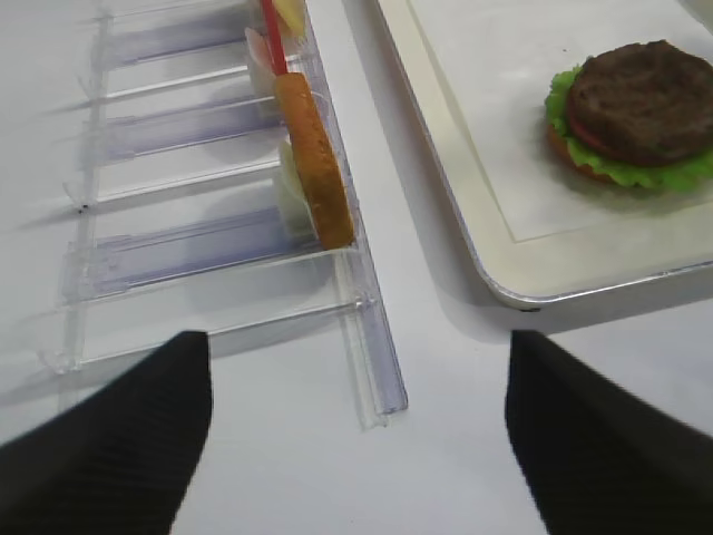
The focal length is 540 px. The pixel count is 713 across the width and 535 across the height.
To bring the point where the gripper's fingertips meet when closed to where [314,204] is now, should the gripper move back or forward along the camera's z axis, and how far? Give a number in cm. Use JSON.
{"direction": "forward", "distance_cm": 16.1}

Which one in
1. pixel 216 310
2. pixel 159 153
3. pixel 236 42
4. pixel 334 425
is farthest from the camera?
pixel 236 42

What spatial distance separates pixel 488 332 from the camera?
330mm

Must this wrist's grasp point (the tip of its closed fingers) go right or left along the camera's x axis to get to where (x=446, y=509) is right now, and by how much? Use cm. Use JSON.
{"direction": "right", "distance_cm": 4.4}

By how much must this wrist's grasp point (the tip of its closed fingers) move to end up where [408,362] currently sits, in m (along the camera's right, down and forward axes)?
(0.029, 0.043, 0.201)

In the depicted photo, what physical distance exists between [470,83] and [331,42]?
13.2 centimetres

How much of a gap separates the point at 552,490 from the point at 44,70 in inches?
21.33

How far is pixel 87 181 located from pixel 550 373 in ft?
1.335

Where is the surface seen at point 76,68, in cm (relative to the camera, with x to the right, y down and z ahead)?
(-25.2, -15.5, 49.2)

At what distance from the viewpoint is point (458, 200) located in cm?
36.3

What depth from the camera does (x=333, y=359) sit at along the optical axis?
12.85 inches

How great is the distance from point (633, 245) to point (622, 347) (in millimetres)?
67

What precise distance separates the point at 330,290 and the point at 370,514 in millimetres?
131

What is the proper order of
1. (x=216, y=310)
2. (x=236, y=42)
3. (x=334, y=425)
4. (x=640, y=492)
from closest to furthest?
1. (x=640, y=492)
2. (x=334, y=425)
3. (x=216, y=310)
4. (x=236, y=42)

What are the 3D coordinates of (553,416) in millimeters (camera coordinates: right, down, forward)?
(35, 31, 98)

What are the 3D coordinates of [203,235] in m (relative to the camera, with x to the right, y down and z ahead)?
(-0.108, -0.005, 0.382)

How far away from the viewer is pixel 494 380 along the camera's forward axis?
0.315 metres

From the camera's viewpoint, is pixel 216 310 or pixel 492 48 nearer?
pixel 216 310

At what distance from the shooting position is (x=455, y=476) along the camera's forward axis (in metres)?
0.287

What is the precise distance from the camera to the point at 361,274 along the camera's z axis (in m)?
0.356

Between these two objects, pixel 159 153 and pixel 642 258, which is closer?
pixel 642 258

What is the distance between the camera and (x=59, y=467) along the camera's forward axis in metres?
0.066

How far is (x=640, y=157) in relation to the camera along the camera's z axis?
339 millimetres

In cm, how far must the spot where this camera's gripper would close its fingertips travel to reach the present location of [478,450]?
20.2

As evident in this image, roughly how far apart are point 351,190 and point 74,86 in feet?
0.903

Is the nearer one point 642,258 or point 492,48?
point 642,258

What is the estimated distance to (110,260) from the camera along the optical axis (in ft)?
1.236
